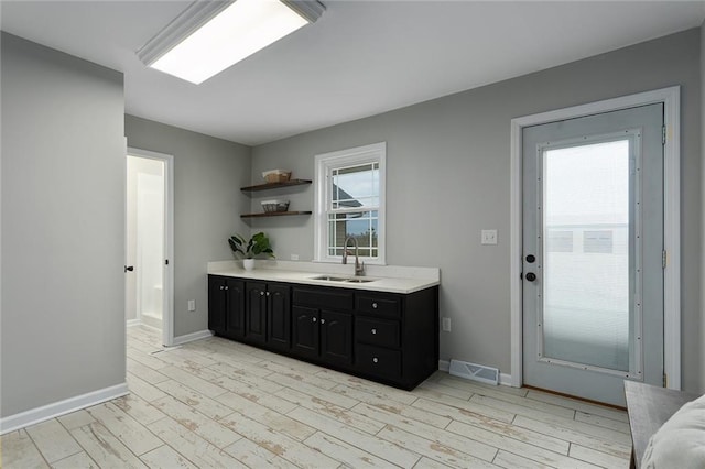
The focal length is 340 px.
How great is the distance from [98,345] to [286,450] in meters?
1.73

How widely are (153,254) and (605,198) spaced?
524 cm

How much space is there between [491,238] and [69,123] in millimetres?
3360

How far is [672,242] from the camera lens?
7.13ft

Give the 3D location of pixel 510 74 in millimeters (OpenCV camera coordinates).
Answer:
(1276, -1294, 2736)

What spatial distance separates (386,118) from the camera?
3.53 meters

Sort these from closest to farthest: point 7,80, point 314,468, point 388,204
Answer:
point 314,468, point 7,80, point 388,204

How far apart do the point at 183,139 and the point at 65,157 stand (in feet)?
5.69

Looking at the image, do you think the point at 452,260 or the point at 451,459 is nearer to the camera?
the point at 451,459

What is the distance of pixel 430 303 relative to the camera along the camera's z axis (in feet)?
9.98

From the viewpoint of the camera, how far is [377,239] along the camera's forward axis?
12.1ft

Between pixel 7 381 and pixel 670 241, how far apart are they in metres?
4.35

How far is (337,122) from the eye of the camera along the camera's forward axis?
3.87m

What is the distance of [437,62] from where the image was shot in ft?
8.34

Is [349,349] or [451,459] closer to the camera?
[451,459]

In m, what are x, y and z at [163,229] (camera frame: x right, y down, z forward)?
(-2.21, -0.06, 3.96)

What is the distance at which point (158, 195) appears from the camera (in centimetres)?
470

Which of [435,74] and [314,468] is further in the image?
[435,74]

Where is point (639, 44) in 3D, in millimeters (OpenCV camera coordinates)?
(1948, -1290, 2301)

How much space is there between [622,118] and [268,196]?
12.6 ft

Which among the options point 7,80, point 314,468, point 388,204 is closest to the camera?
point 314,468

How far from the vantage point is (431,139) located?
3232 mm

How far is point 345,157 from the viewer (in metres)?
3.90
